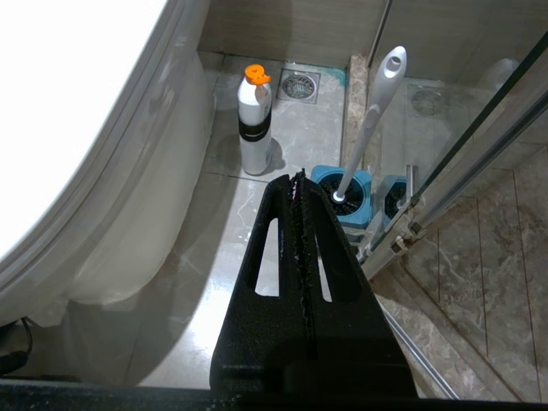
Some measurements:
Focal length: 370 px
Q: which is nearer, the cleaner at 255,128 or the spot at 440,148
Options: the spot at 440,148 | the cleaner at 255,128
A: the spot at 440,148
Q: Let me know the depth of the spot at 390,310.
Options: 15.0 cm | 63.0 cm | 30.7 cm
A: 63.0 cm
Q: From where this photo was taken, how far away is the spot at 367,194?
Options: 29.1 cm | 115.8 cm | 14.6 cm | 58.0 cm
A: 58.0 cm
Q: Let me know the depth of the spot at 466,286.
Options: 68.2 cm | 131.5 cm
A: 68.2 cm
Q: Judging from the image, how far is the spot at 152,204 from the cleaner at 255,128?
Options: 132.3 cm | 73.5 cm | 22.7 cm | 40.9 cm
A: 22.7 cm
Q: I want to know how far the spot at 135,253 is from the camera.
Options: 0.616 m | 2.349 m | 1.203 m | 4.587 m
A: 0.616 m
